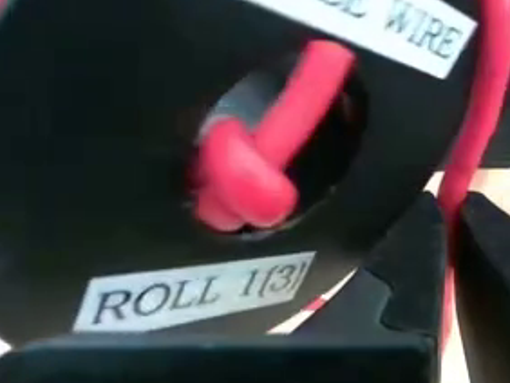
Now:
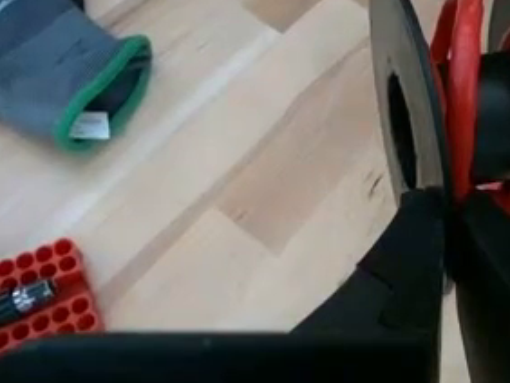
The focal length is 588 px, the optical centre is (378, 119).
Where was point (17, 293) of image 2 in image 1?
out of view
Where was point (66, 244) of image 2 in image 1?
out of view
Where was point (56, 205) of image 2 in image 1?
out of view
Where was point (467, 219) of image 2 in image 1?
on the gripper
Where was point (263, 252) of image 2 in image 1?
out of view
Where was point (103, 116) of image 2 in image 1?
out of view
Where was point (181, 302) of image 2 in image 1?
out of view
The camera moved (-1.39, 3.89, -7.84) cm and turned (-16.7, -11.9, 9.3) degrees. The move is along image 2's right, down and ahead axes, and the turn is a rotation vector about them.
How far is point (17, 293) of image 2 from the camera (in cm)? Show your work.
Match in image 1: out of view, so can't triangulate
Depth by eye ~ 24.0 cm
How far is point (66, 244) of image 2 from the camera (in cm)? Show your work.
Match in image 1: out of view, so can't triangulate
Depth by eye ~ 26.5 cm
